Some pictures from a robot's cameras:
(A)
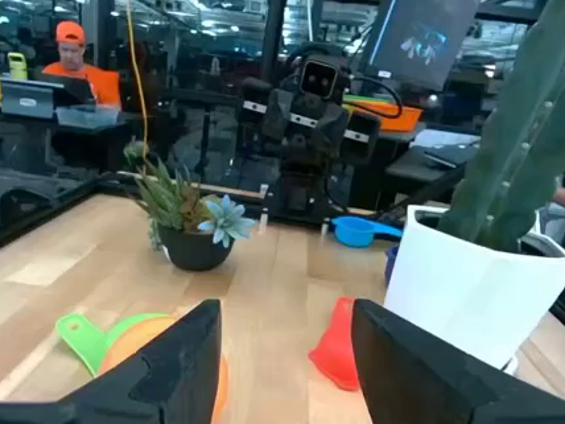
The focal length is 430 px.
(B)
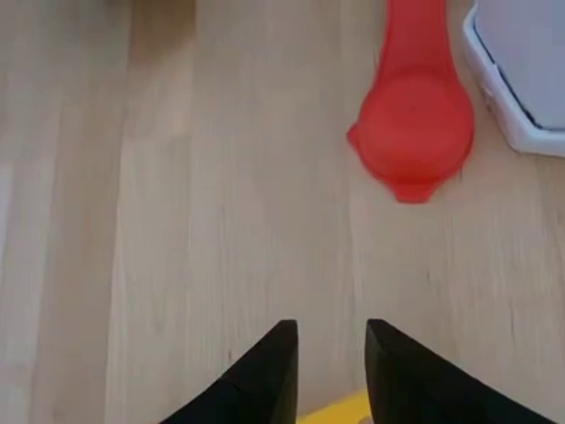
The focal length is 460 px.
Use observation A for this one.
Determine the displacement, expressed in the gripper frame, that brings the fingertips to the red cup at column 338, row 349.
Approximately 73mm right, 166mm down and 231mm forward.
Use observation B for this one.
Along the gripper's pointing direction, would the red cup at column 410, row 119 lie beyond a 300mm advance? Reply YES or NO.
NO
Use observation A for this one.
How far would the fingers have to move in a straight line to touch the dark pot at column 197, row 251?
I'd put it at 415mm.
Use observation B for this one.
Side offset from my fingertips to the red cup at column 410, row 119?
Close to 49mm right.
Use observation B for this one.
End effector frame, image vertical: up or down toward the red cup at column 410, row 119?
That's a move up.
